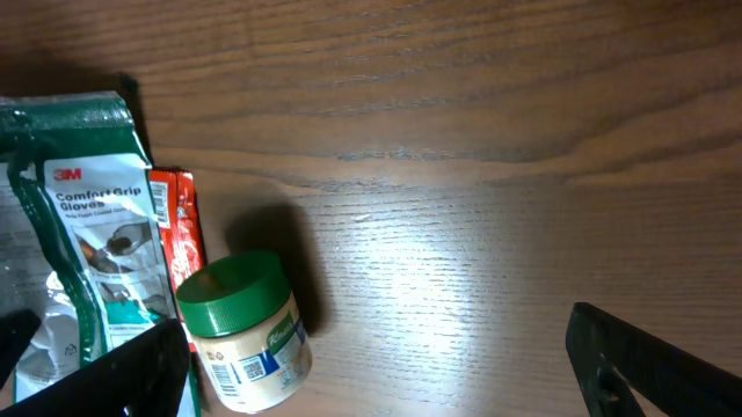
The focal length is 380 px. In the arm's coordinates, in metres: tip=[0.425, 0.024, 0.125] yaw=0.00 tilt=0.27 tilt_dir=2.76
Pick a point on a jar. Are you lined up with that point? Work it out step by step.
Jar: at (235, 297)
Going straight down, the gripper lands at: (426, 194)
Offset right in the picture ~ -0.098 m
Offset up in the picture ~ -0.053 m
Picture right, in the arm's axes = (cos(yaw), sin(yaw)) = (cos(0.00), sin(0.00)) = (1.000, 0.000)
Picture up, in the arm's axes = (-sin(yaw), cos(yaw)) = (0.000, 1.000)
Move = offset right * picture right + offset up * picture up = -0.098 * (1.000, 0.000) + (-0.053) * (0.000, 1.000) = (-0.098, -0.053) m
Goal = tip + move = (0.425, 0.024) + (-0.098, -0.053) = (0.327, -0.029) m
Length of the move = sqrt((-0.098)**2 + (-0.053)**2) = 0.111 m
Lined up (within 0.02 m)? 0.111 >= 0.02, so no
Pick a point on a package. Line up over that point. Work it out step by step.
Package: at (171, 181)
Going straight down, the gripper lands at: (426, 194)
Offset right in the picture ~ -0.171 m
Offset up in the picture ~ -0.002 m
Picture right, in the arm's axes = (cos(yaw), sin(yaw)) = (cos(0.00), sin(0.00)) = (1.000, 0.000)
Picture up, in the arm's axes = (-sin(yaw), cos(yaw)) = (0.000, 1.000)
Move = offset right * picture right + offset up * picture up = -0.171 * (1.000, 0.000) + (-0.002) * (0.000, 1.000) = (-0.171, -0.002) m
Goal = tip + move = (0.425, 0.024) + (-0.171, -0.002) = (0.254, 0.022) m
Length of the move = sqrt((-0.171)**2 + (-0.002)**2) = 0.171 m
Lined up before the move (within 0.02 m)? 0.171 >= 0.02, so no
